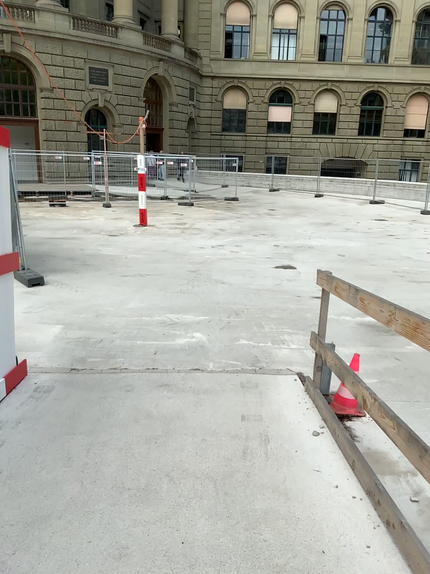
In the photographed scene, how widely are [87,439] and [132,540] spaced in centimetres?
105

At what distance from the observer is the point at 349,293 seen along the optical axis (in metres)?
2.99

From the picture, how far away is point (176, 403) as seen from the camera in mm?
3715

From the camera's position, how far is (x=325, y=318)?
3725 millimetres

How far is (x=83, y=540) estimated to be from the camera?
2189 millimetres

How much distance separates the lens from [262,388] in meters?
4.05

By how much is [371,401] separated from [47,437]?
2070mm

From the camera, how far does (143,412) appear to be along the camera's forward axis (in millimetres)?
3545

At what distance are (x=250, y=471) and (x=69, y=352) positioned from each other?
8.78 ft

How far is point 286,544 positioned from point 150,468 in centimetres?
94

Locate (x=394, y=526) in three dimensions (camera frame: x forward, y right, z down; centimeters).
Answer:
(218, 81, 110)

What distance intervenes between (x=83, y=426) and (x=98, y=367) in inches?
46.2

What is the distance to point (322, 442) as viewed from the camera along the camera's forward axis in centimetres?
316

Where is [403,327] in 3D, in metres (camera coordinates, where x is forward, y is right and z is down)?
(2.35, 0.92, 0.21)

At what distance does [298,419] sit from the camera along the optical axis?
11.5 ft

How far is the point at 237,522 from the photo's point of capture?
7.67 feet

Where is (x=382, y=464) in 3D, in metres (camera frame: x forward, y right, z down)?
(3.33, 1.17, 1.25)
